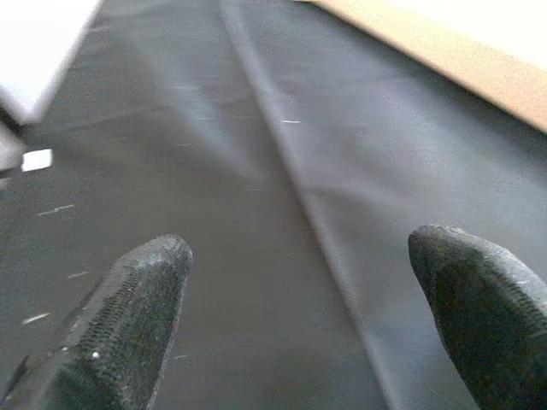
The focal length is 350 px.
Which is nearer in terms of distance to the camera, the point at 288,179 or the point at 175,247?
the point at 175,247

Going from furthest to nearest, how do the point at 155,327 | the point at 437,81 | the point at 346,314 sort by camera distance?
1. the point at 437,81
2. the point at 346,314
3. the point at 155,327

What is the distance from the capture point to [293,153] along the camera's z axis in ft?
0.733

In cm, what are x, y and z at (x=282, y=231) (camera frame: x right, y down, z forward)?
(0.3, 1.5, 18.2)

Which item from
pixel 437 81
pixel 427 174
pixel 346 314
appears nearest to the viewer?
pixel 346 314

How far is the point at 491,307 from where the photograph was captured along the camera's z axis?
6.7 centimetres

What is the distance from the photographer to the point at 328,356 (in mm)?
138

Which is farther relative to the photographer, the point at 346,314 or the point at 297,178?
the point at 297,178

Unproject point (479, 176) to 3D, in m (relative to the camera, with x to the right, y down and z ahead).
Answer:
(0.116, -0.016, 0.199)

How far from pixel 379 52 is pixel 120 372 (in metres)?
0.336

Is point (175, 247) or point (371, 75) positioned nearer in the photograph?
point (175, 247)

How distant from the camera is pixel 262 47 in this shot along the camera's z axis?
340 millimetres

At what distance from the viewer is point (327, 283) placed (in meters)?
0.159

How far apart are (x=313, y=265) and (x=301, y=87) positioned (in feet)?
0.560

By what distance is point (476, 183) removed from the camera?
195mm

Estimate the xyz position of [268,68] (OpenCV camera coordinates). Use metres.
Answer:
(-0.006, -0.119, 0.308)

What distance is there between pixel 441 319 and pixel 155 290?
0.219ft

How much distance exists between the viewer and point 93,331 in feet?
0.191

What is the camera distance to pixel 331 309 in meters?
0.151

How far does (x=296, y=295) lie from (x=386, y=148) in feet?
0.389

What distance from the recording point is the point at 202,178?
0.703ft

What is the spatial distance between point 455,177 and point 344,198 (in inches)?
2.64

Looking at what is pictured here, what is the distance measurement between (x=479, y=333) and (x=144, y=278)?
69 millimetres
